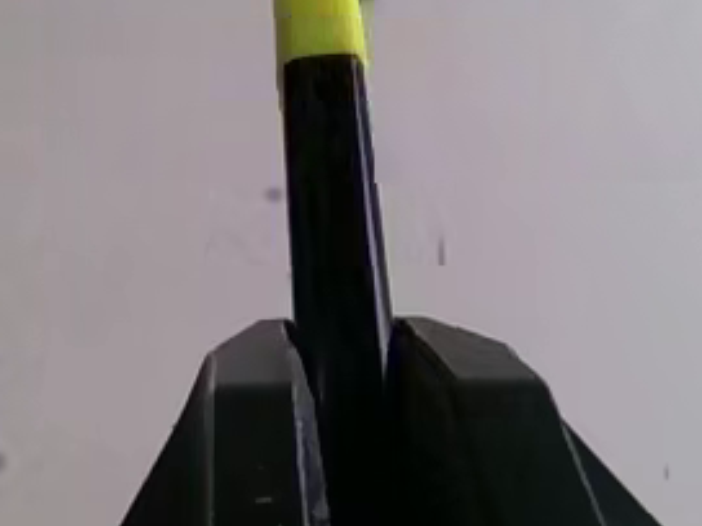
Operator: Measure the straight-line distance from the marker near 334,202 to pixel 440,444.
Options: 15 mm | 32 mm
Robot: 32 mm
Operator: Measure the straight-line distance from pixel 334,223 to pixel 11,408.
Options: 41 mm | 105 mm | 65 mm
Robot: 105 mm
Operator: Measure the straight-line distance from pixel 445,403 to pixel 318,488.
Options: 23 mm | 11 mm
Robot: 11 mm
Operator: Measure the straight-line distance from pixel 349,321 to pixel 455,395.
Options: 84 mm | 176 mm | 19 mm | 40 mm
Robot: 19 mm
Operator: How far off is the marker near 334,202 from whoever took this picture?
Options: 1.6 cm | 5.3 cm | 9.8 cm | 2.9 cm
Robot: 9.8 cm
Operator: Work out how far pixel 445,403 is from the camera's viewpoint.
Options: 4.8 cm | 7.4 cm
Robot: 7.4 cm
